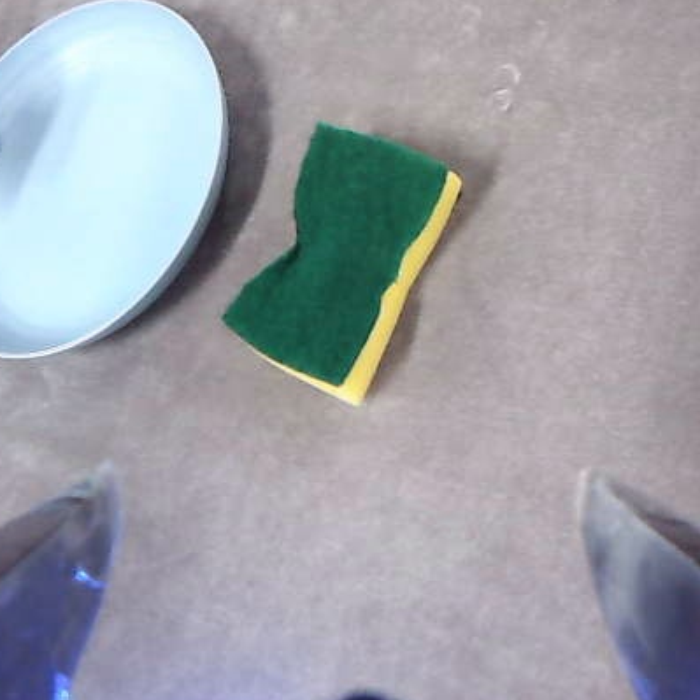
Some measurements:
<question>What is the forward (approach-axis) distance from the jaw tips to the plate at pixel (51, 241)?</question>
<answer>That'd be 30.6 cm.</answer>
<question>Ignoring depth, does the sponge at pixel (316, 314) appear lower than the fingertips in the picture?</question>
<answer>No.</answer>
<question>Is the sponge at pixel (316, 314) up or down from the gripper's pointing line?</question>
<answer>In gripper coordinates, pointing straight at the sponge at pixel (316, 314) requires the gripper to move down.</answer>
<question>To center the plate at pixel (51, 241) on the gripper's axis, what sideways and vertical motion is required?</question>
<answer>In gripper coordinates, pointing the fingers straight at the plate at pixel (51, 241) calls for a shift of 16.2 cm left and 3.3 cm down.</answer>
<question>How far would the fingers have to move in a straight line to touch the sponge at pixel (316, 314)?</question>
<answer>Estimated at 18.3 cm.</answer>
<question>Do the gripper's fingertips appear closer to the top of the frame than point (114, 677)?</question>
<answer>Yes.</answer>
